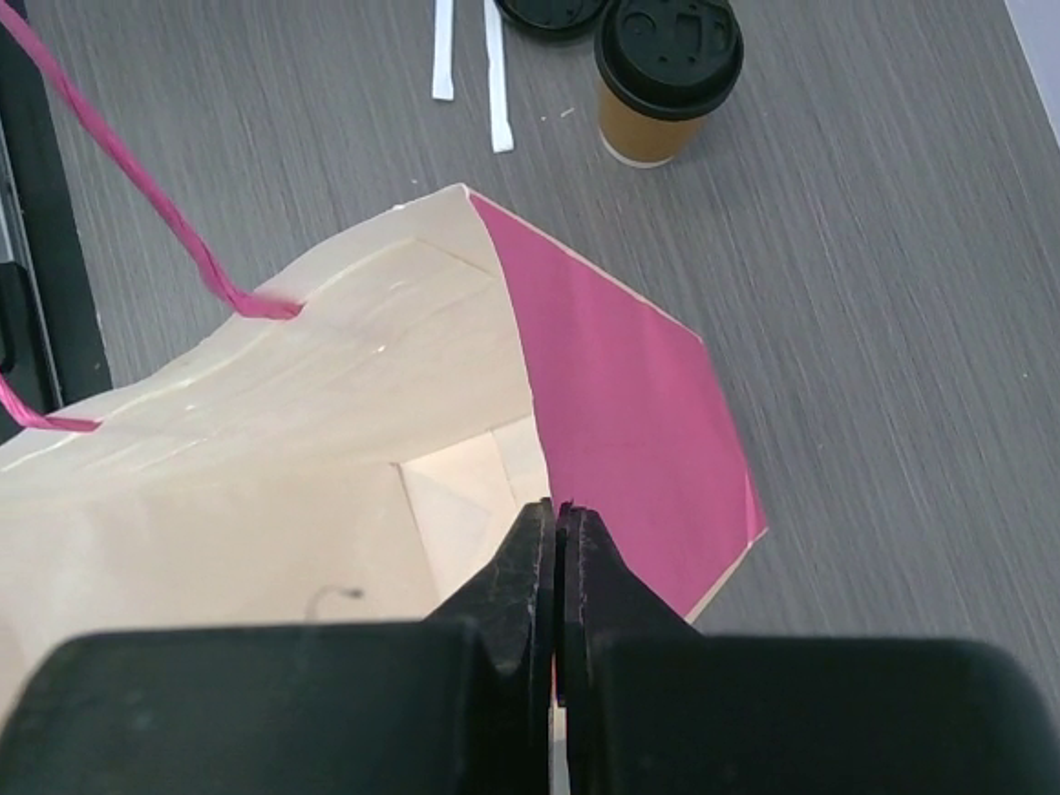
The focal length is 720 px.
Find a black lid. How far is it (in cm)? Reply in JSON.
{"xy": [667, 53], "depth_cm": 40.6}
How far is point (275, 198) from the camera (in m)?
0.474
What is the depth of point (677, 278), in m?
0.499
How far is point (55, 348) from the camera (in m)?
0.449
